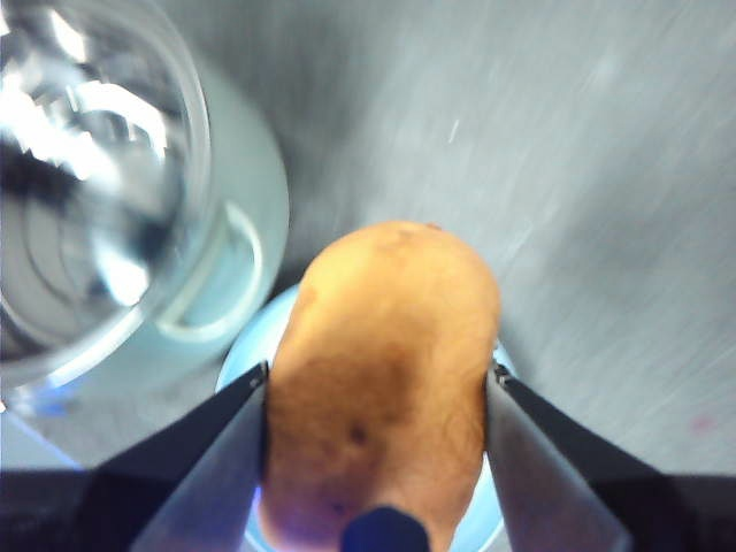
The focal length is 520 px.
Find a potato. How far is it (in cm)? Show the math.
Position in the image: (376, 401)
Endpoints: (270, 377), (483, 402)
Size in the image = √((483 − 270)² + (402 − 377)²) = 214 px
Actual size ≈ 5.0 cm
Depth = focal length × actual size ÷ size in the image = 520 × 5.0 ÷ 214 = 12.1 cm
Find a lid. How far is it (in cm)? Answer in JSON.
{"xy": [106, 201], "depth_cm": 37.7}
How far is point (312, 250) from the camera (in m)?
0.379
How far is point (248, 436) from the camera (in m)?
0.110
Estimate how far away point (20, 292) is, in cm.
34.2
